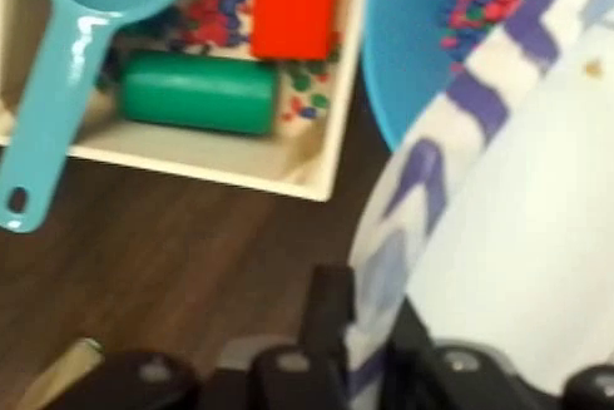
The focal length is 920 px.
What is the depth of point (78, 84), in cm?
33.8
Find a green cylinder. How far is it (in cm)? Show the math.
Position in the image: (191, 92)
Opposite edges: (120, 83), (276, 101)
Size in the image = sqrt((276 - 120)^2 + (101 - 83)^2) = 157 px
Real size: about 6.3 cm
Depth = focal length * real size / size in the image = 920 * 6.3 / 157 = 36.9 cm
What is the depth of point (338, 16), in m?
0.349
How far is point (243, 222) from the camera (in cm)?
41.1
